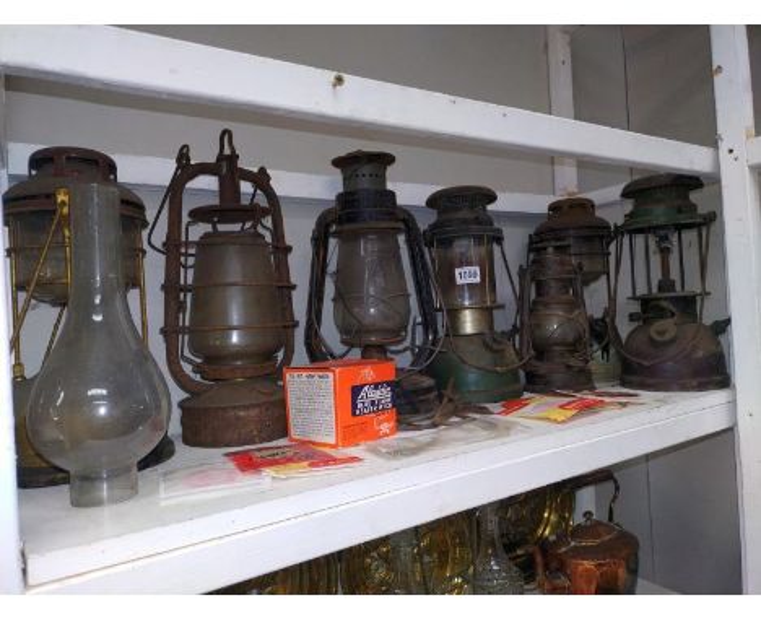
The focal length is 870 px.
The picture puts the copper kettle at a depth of 116.6 centimeters.
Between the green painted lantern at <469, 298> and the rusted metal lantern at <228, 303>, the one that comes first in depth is the rusted metal lantern.
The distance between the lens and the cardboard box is 94.2 centimeters.
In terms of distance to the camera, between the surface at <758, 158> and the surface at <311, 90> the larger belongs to the surface at <758, 158>.
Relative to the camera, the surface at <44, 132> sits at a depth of 108.8 centimeters.
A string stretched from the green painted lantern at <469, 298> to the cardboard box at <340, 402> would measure 32.1 centimeters.
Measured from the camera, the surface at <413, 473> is 86.6 centimeters away.
